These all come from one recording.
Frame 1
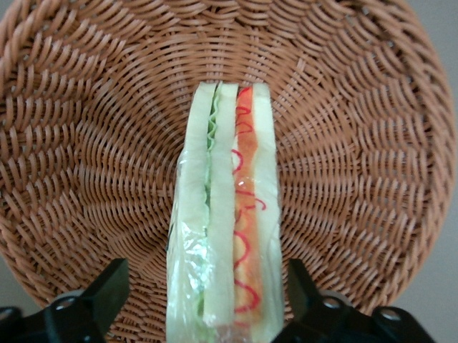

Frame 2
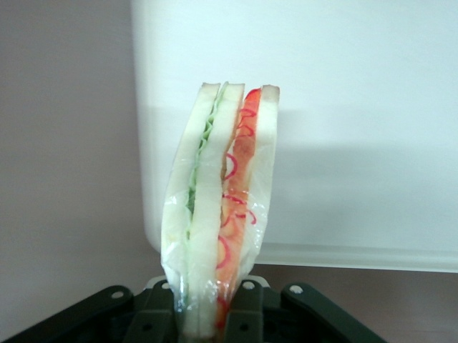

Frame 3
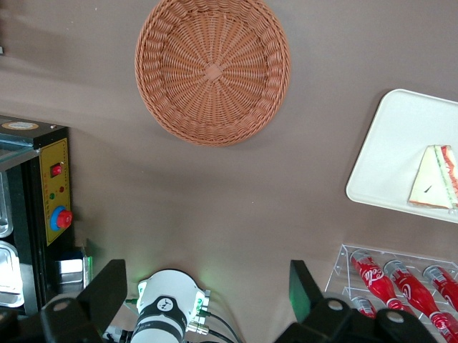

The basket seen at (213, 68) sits 56.4 centimetres from the camera.
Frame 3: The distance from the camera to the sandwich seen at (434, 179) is 64.0 centimetres.
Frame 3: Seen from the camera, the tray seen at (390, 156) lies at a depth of 62.5 centimetres.
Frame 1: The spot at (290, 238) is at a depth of 22.6 centimetres.
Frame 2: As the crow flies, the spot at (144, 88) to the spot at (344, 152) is 18.9 centimetres.
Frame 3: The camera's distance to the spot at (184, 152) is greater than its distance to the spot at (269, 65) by 9.0 centimetres.
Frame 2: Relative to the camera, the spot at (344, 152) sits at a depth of 25.4 centimetres.
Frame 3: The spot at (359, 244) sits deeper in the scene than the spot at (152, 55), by 17.5 centimetres.
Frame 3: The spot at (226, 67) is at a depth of 56.2 centimetres.
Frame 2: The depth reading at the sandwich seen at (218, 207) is 11.0 centimetres.
